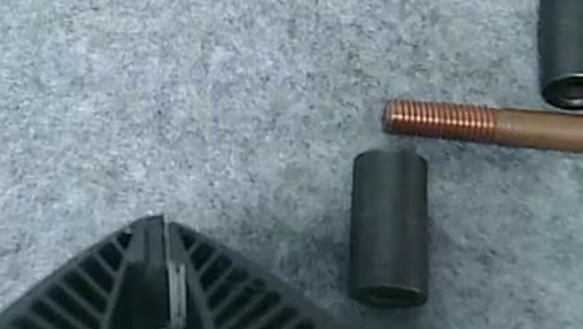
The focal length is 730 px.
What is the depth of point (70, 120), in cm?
15.1
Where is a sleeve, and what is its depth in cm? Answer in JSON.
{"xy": [388, 228], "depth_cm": 13.8}
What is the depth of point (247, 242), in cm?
14.5
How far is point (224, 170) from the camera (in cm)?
14.9
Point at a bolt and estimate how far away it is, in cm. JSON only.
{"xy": [537, 129], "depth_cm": 14.9}
